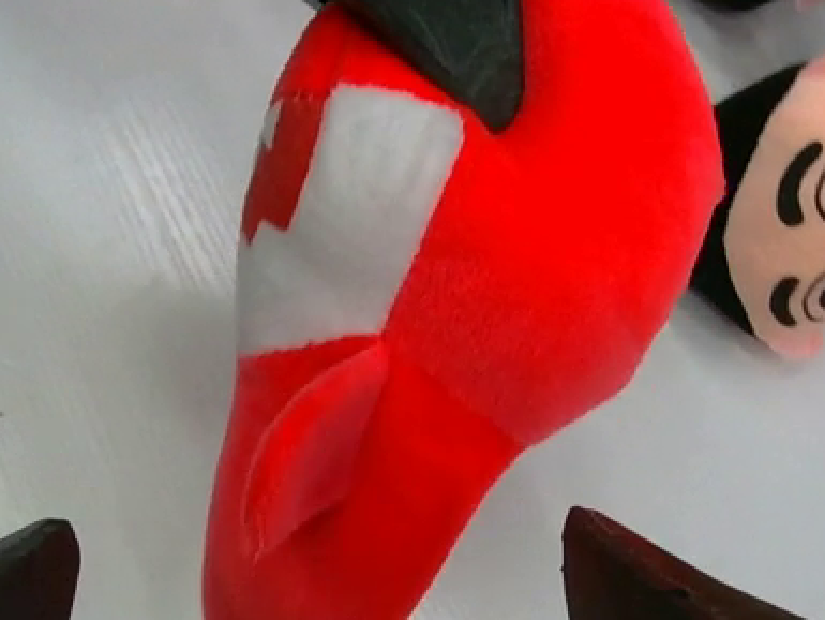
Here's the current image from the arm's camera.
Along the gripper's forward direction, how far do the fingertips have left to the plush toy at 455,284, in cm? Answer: 4.8 cm in the pointing direction.
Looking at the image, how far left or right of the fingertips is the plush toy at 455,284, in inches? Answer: Around 1.1 in to the right.
